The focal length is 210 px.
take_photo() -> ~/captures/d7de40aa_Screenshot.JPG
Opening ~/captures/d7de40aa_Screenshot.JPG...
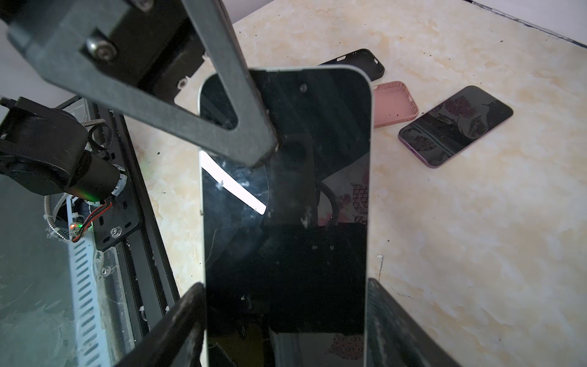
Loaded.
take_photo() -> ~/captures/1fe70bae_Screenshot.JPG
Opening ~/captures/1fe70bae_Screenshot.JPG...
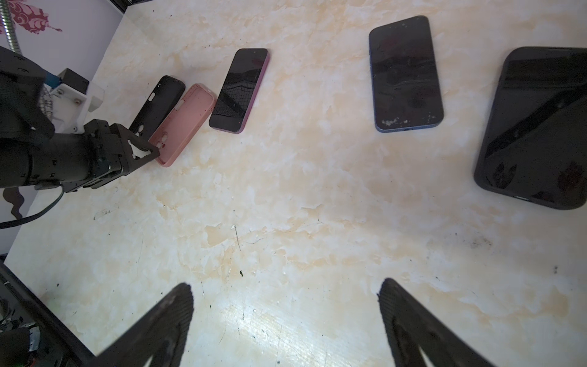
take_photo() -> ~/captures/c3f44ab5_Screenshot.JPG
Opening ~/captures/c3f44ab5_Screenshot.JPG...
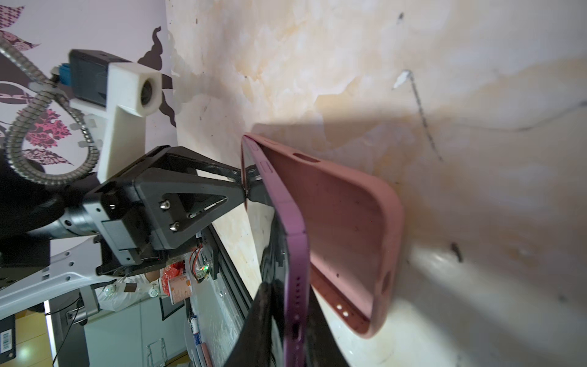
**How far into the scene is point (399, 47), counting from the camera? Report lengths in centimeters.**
It's roughly 8.0 cm from the lens.

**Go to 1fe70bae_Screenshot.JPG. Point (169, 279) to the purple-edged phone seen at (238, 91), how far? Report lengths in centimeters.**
The distance is about 29.3 cm.

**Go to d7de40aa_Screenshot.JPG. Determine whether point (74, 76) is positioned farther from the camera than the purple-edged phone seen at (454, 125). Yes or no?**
no

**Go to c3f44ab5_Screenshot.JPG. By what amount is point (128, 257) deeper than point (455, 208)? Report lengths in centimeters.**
Just about 9.4 cm.

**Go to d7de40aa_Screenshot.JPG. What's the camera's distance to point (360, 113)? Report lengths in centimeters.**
The camera is 8.3 cm from point (360, 113).

